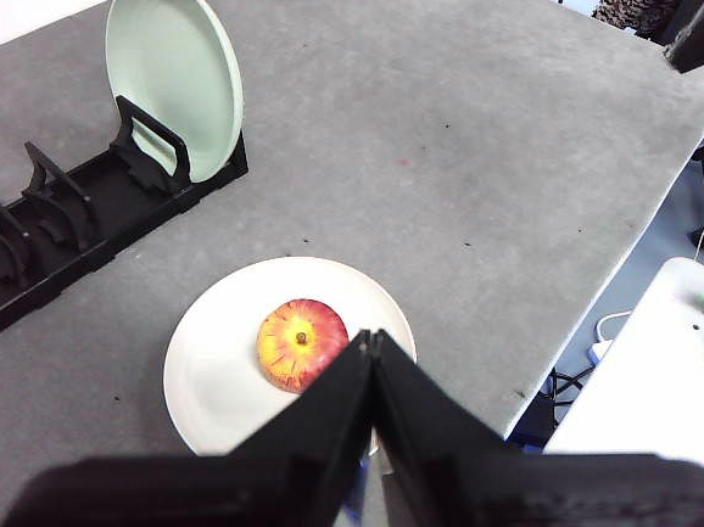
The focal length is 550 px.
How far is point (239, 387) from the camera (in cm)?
45.3
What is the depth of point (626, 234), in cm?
58.7
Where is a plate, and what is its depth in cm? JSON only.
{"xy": [172, 61], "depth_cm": 56.1}
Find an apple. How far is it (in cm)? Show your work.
Pixel: (302, 335)
Edge pixels: (265, 374), (330, 308)
Size in pixels = sqrt((330 - 265)^2 + (374 - 308)^2) = 93 px
Real size ≈ 7.7 cm
Distance from the camera = focal length * real size / size in pixels = 550 * 7.7 / 93 = 45.5 cm
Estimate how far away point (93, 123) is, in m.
0.648
